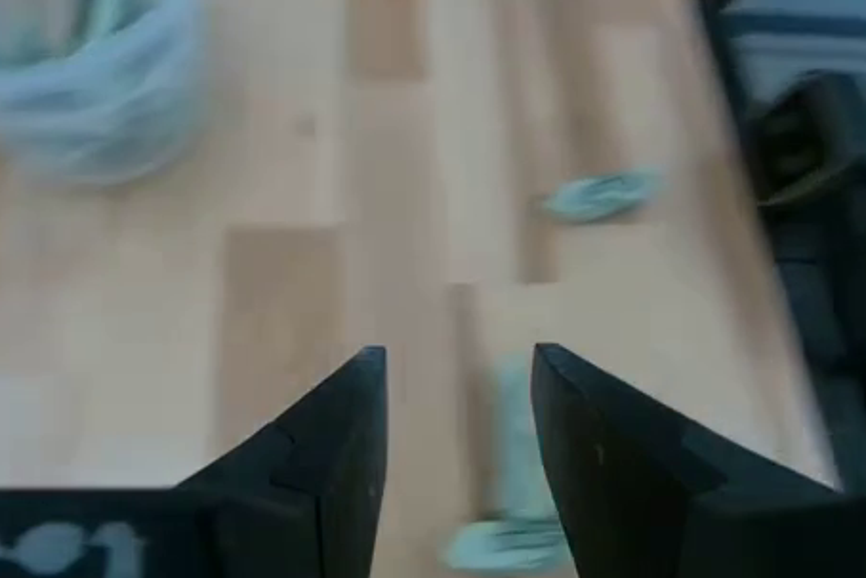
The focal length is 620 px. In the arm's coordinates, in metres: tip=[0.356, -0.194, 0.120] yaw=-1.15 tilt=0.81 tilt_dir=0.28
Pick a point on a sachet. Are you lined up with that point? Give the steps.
Sachet: pixel (512, 477)
Where the gripper would land if it went straight down: (389, 470)
Error right in the image ≈ 0.045 m
Error up in the image ≈ -0.003 m
Image right, in the arm's axes = (cos(yaw), sin(yaw)) = (cos(-1.15), sin(-1.15)) = (0.408, -0.913)
Image up, in the arm's axes = (-sin(yaw), cos(yaw)) = (0.913, 0.408)
Move = error right · image right + error up · image up = 0.045 · (0.408, -0.913) + (-0.003) · (0.913, 0.408) = (0.016, -0.042) m
Target = tip + move = (0.356, -0.194) + (0.016, -0.042) = (0.372, -0.236) m
Distance to move = √(0.016² + (-0.042)²) = 0.045 m
Lined up (within 0.02 m)? 0.045 ≥ 0.02, so no
